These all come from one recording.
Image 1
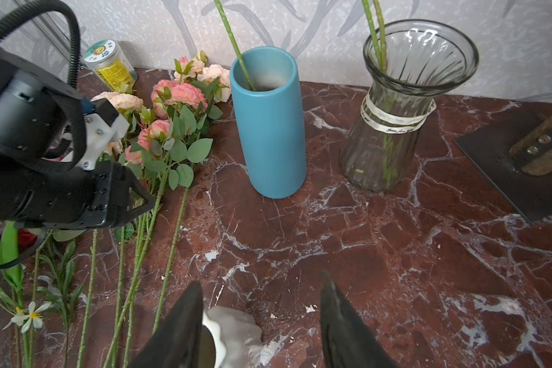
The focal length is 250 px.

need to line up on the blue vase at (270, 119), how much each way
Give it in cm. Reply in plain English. 0.9 cm right and 0.0 cm up in the end effector's frame.
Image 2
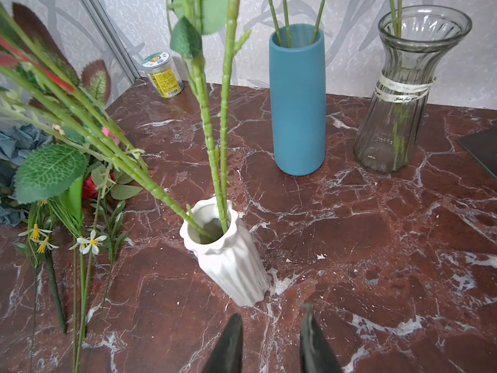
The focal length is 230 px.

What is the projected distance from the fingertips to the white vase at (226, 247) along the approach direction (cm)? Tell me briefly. 9.7 cm along the approach axis.
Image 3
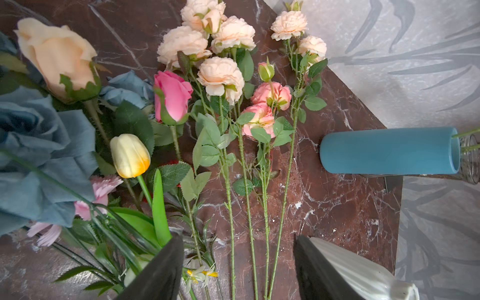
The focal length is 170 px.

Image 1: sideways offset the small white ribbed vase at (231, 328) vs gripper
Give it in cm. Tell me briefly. About 2.3 cm left, I think.
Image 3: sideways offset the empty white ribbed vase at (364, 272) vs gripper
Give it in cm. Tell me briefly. Should be 21.8 cm right.
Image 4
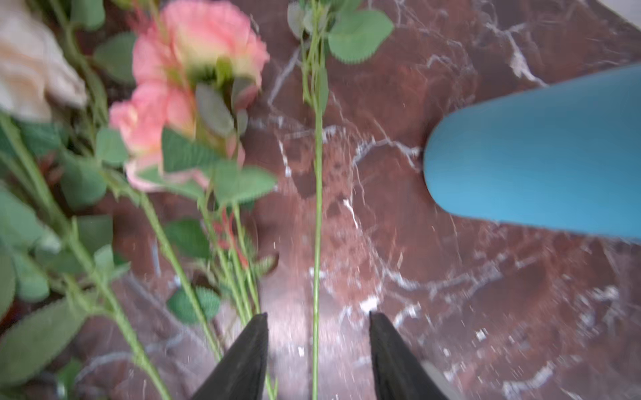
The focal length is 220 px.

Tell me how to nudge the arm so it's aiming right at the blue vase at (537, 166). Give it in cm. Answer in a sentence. Jog 13.0 cm right and 4.4 cm up.
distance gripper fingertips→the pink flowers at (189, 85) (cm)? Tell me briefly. 14.2 cm from the fingertips.
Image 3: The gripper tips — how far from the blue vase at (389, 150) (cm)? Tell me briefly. Close to 35.7 cm.
